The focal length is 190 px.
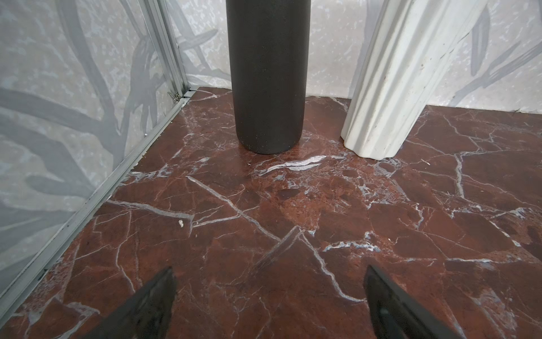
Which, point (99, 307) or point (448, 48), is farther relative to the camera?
point (448, 48)

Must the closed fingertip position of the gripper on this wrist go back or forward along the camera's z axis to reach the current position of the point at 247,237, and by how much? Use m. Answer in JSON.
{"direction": "forward", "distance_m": 0.099}

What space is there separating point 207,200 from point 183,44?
34.1cm

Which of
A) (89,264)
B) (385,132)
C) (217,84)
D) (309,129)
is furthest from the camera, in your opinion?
(217,84)

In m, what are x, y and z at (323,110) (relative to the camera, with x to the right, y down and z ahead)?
(0.098, -0.101, 0.352)

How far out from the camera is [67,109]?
24.5 centimetres

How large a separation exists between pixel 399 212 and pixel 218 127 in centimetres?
27.4

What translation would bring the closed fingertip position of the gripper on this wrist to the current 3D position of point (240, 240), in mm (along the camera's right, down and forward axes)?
(-29, 16, 97)

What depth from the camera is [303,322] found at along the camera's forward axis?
0.149m

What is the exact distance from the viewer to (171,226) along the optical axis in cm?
20.0

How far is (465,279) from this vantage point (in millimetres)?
170

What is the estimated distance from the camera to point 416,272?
17.4cm

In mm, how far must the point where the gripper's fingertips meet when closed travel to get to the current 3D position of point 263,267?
88

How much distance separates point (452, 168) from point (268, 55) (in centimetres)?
28.1

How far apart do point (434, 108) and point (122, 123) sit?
0.567 m

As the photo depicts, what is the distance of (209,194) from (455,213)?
0.281 metres

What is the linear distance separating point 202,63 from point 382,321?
1.559 ft

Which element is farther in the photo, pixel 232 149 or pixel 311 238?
pixel 232 149

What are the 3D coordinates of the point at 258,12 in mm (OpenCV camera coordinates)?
(-10, -126, 163)

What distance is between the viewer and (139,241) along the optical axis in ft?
0.621

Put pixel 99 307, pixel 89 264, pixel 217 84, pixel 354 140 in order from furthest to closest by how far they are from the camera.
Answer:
pixel 217 84
pixel 354 140
pixel 89 264
pixel 99 307

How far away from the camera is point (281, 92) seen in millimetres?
216

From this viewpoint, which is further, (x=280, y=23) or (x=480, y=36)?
(x=480, y=36)

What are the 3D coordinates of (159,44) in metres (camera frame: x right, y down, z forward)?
(-0.216, -0.227, 0.369)

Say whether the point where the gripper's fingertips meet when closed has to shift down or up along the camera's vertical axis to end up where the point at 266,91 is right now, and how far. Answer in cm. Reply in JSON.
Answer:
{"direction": "up", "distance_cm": 13.1}

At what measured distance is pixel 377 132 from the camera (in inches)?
9.49

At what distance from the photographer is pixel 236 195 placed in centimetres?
22.6
